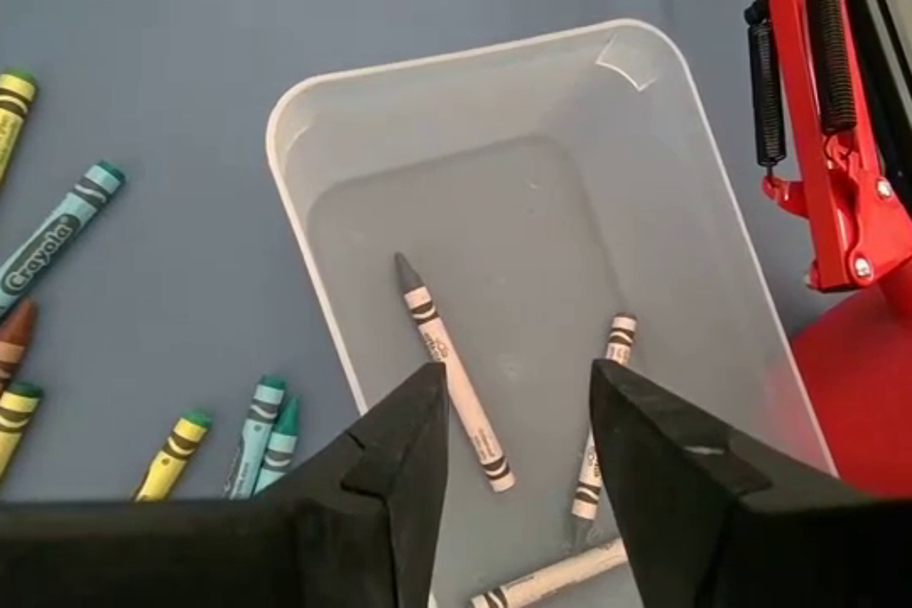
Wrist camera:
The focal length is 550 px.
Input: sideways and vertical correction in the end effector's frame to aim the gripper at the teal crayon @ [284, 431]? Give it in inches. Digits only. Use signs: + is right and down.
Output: (-2.7, 1.8)
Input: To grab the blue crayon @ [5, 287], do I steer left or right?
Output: left
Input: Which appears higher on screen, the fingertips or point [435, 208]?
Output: point [435, 208]
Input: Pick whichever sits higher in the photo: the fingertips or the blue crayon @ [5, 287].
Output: the blue crayon @ [5, 287]
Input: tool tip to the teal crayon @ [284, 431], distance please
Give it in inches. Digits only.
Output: 4.0
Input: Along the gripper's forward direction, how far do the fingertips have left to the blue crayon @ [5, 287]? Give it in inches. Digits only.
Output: 2.3
